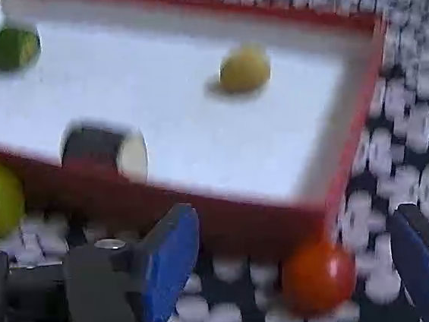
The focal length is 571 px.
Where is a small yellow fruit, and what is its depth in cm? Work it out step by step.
Position in the image: (245, 69)
Edge pixels: (219, 69), (271, 69)
Size in pixels = 271 - 219 = 52 px
Real size ≈ 3.0 cm
Depth = focal length · real size / size in pixels = 571 · 3.0 / 52 = 32.9 cm
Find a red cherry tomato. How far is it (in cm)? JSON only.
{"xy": [318, 276], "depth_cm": 18.6}
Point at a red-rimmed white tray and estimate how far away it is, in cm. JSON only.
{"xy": [355, 122], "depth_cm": 25.1}
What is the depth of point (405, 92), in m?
0.342
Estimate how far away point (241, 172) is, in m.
0.266
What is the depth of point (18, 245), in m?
0.210
